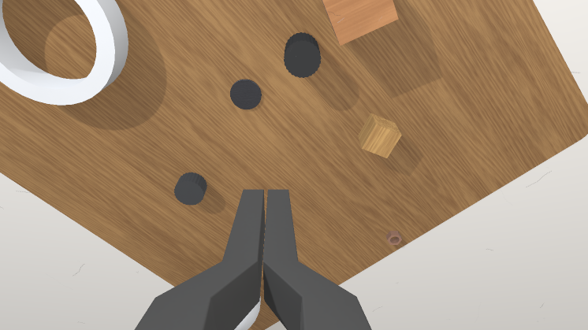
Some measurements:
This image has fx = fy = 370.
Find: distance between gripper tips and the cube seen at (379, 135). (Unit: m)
0.203 meters
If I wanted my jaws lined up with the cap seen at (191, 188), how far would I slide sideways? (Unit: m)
0.080 meters left
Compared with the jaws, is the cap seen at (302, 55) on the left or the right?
right
